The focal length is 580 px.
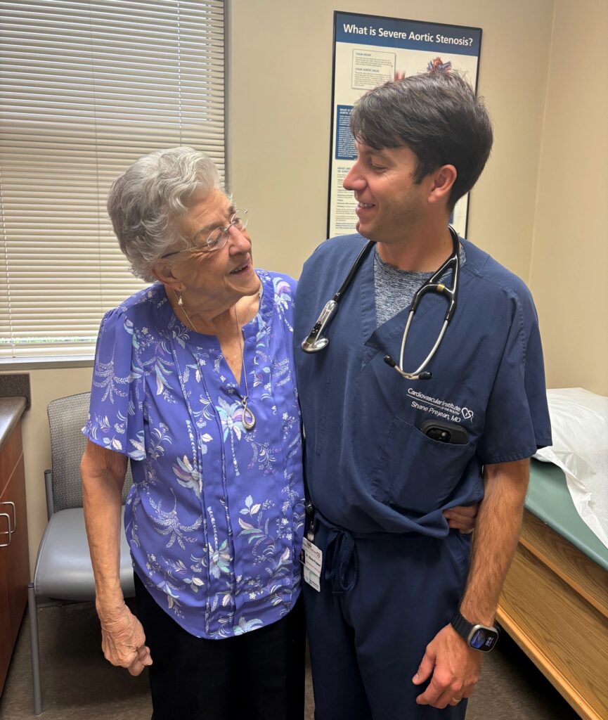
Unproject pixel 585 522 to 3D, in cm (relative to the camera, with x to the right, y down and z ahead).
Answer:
(79, 45, 164)

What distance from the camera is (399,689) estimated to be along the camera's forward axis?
1.17 metres

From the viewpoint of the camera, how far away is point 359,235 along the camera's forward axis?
120 cm

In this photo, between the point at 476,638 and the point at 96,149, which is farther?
the point at 96,149

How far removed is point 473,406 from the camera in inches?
40.9

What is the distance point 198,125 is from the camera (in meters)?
2.41

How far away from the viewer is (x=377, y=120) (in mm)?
979

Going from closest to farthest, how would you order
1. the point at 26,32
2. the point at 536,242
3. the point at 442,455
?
1. the point at 442,455
2. the point at 26,32
3. the point at 536,242

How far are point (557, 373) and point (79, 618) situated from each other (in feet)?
7.61

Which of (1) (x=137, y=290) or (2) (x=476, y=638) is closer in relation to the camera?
(2) (x=476, y=638)

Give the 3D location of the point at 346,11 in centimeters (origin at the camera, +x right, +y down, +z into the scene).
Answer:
(18, -142, 239)

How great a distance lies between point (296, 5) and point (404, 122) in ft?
5.68

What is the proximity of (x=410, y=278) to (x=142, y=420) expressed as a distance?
59 centimetres

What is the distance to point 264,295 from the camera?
4.17ft

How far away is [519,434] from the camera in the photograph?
1.05 m

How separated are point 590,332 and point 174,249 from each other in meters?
1.92

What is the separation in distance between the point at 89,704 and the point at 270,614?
1.21 m

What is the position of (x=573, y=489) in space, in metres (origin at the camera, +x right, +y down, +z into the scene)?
(0.81, 0.39, 1.75)

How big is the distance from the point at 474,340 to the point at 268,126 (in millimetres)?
1722

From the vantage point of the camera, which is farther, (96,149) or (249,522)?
(96,149)

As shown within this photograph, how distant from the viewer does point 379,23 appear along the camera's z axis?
243 centimetres

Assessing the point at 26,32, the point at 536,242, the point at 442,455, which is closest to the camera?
the point at 442,455

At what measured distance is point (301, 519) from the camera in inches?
48.1
